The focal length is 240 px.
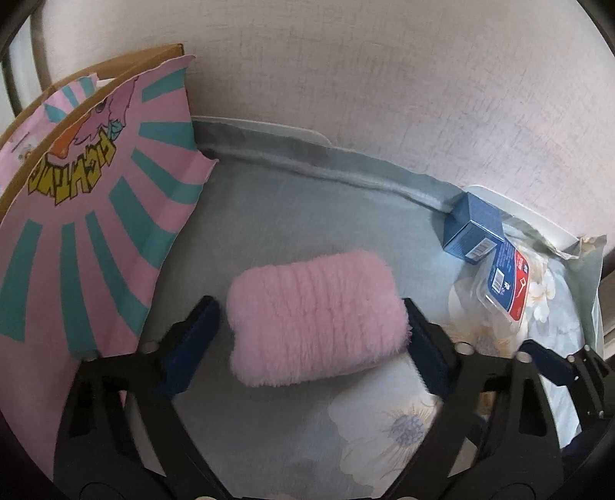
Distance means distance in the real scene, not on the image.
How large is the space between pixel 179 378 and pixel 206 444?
0.07m

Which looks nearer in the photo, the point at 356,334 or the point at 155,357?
the point at 155,357

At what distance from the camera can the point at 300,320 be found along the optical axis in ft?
0.30

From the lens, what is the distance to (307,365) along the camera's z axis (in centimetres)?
8.6

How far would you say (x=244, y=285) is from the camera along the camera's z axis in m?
0.10

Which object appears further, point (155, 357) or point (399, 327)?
point (399, 327)

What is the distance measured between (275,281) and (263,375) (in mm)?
40

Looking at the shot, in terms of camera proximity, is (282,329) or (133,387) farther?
(282,329)

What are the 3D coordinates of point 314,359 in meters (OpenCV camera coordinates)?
(0.003, 0.042, 0.086)

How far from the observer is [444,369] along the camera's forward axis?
0.202 feet

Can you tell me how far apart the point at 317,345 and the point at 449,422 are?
0.06m

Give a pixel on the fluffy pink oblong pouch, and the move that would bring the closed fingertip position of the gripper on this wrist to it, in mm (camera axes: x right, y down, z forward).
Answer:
(317, 317), offset (5, -9, -38)

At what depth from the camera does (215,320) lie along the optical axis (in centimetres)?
10.9

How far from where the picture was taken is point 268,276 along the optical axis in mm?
101

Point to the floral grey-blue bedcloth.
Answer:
[269,215]

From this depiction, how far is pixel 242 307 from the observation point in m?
0.09

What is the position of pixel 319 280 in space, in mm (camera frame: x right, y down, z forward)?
(6, 11, 99)

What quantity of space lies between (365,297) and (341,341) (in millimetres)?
21

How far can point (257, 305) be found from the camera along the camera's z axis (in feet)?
0.31
